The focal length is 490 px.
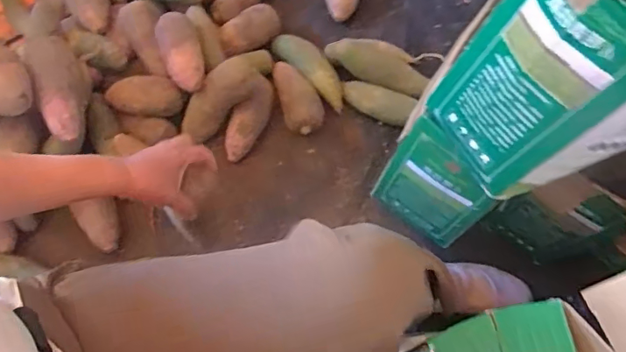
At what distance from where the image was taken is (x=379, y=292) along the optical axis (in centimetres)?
38.2

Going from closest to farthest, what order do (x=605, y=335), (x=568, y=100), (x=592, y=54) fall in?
(x=592, y=54)
(x=568, y=100)
(x=605, y=335)

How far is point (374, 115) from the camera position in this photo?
92.9 cm

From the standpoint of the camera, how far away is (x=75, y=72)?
0.765m

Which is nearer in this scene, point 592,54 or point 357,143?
point 592,54

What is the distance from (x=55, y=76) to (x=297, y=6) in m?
0.550

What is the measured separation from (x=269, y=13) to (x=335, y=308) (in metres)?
0.722

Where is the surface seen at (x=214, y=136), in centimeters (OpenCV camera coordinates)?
(-19.1, -7.7, 93.0)

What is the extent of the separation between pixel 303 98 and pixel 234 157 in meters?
0.165

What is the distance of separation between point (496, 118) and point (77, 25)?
789mm

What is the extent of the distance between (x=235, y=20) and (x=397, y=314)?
726 mm

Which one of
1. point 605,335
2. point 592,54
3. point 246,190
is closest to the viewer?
point 592,54

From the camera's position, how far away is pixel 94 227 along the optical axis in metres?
0.794

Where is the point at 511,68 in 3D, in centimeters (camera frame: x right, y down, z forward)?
(17.4, -9.5, 44.0)

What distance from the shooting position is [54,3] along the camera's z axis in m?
0.946

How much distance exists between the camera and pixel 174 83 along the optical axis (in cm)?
82.2

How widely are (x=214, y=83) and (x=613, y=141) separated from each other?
58.5 centimetres

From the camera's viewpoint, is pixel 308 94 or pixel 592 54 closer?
pixel 592 54

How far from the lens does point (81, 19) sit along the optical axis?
90.3 cm

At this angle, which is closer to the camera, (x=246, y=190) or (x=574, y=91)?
(x=574, y=91)

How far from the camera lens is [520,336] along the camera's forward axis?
0.463 metres

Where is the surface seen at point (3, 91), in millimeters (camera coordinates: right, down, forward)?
(-444, -121, 673)

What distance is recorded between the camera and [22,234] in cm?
78.8
